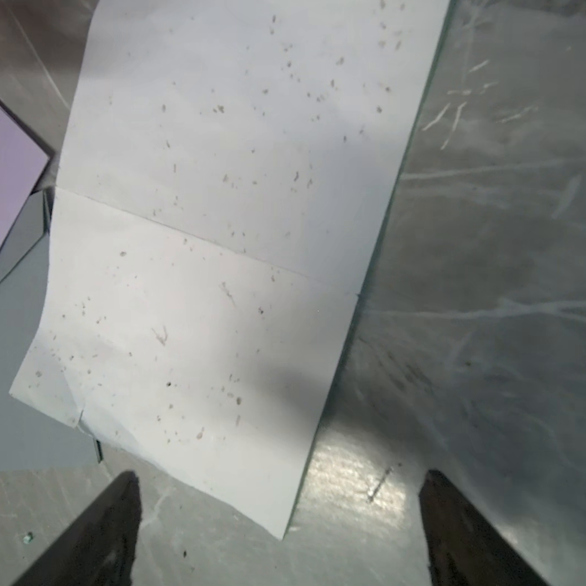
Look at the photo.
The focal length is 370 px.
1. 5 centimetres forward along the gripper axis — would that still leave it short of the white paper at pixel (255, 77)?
Yes
